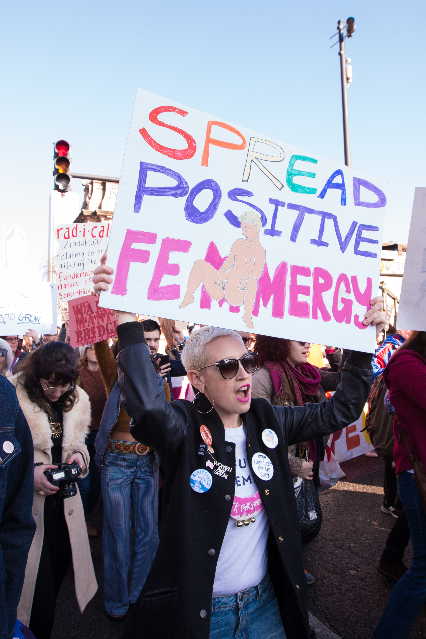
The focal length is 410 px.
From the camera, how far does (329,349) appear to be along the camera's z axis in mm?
4219

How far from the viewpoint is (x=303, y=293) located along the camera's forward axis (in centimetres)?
186

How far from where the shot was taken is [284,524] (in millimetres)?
1611

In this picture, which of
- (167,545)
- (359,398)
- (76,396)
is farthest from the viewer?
(76,396)

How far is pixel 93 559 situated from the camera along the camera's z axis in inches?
143

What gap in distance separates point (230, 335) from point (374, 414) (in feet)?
10.0

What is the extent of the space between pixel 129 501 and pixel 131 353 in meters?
2.08

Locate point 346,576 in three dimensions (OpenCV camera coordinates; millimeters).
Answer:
(1055, 2032, 3221)

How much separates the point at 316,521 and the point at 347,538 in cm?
145

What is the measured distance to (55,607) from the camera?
99.0 inches

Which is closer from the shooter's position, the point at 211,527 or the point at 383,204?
the point at 211,527

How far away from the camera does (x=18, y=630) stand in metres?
1.74

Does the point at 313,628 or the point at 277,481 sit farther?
the point at 313,628

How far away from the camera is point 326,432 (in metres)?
1.93

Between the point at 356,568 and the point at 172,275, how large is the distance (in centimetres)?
310

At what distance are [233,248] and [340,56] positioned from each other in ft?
25.4

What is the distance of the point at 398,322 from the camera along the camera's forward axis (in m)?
2.12

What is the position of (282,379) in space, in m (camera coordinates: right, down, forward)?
(0.50, 0.43, 2.93)

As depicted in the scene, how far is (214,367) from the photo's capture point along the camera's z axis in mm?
1749

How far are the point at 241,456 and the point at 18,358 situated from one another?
18.9ft

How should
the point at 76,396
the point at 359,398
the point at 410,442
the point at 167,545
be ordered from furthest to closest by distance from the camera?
the point at 76,396 > the point at 410,442 > the point at 359,398 > the point at 167,545

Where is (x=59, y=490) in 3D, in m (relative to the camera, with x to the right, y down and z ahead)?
(-0.90, 1.01, 2.40)
